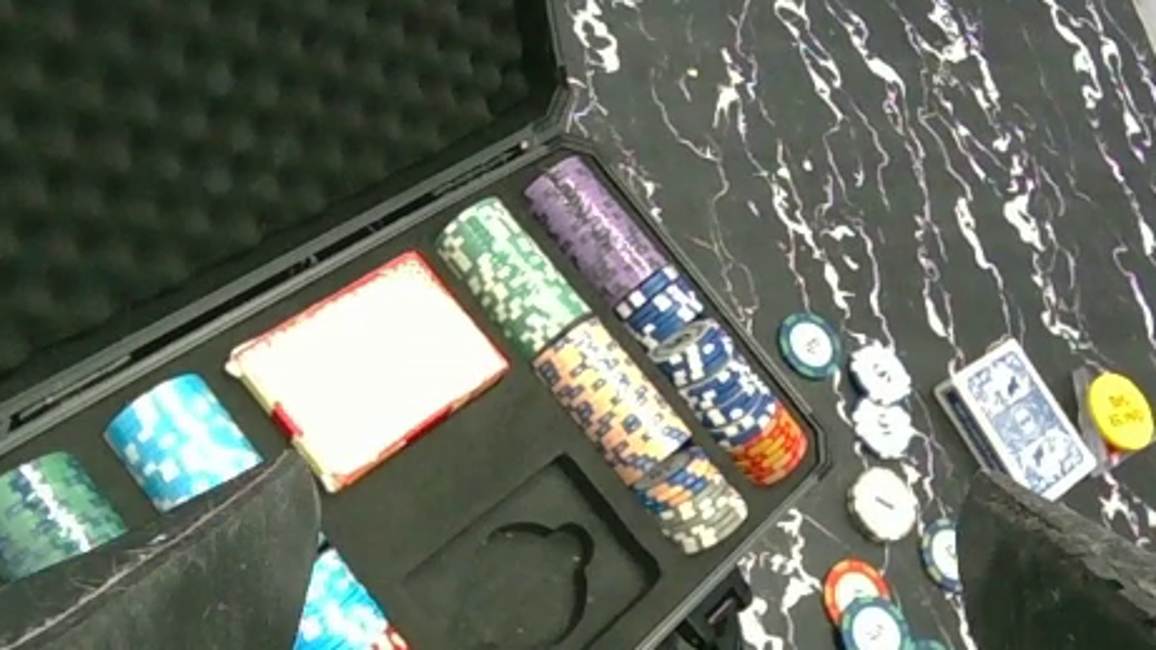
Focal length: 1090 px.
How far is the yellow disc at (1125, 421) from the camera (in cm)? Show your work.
True size ≈ 5.1 cm
Edges: (1102, 374), (1139, 449)
Size in pixels = √((1139 - 1102)² + (449 - 374)²) = 84 px
Depth = focal length × true size / size in pixels = 1090 × 5.1 / 84 = 66.2 cm
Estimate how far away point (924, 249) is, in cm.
68.6
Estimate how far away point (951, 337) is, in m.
0.664
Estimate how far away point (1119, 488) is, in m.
0.671
